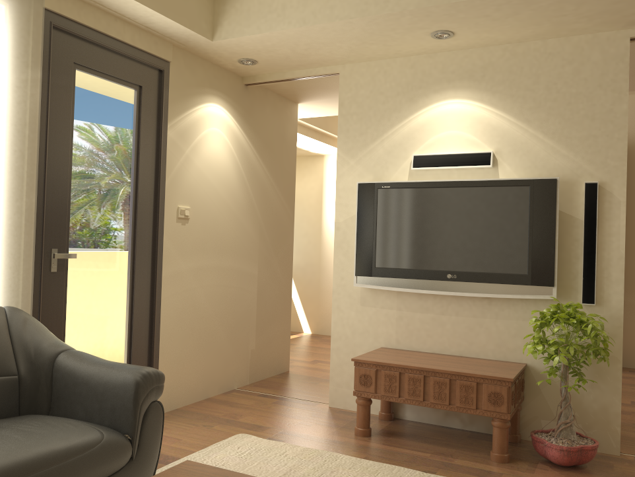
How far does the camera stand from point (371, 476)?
3082 mm

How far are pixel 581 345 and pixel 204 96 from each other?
313 cm

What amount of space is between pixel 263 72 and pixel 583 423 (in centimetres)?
344

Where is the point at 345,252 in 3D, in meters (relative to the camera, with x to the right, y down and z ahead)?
(0.21, 0.11, 4.41)

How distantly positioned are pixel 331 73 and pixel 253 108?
2.80ft

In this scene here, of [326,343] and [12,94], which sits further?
[326,343]

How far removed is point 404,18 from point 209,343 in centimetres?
276

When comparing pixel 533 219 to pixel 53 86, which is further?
pixel 533 219

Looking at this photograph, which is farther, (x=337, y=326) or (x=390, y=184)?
(x=337, y=326)

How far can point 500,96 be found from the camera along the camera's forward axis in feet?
12.8

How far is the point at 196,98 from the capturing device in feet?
14.4

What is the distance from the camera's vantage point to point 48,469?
82.3 inches

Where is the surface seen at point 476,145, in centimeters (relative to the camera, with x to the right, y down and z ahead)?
(108, -64, 397)

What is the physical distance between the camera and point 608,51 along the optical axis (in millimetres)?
3612

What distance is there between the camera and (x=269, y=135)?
5285 millimetres

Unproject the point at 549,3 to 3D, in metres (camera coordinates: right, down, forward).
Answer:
(1.29, -1.31, 3.25)

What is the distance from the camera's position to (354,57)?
14.1ft

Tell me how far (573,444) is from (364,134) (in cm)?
247

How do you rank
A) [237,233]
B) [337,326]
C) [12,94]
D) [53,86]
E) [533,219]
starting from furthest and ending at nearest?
[237,233] → [337,326] → [533,219] → [53,86] → [12,94]

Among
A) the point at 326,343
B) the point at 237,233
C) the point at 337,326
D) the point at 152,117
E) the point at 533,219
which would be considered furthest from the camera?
the point at 326,343

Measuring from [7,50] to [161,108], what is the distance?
3.78 ft

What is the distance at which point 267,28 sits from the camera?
12.6ft

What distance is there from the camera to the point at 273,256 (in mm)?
5389
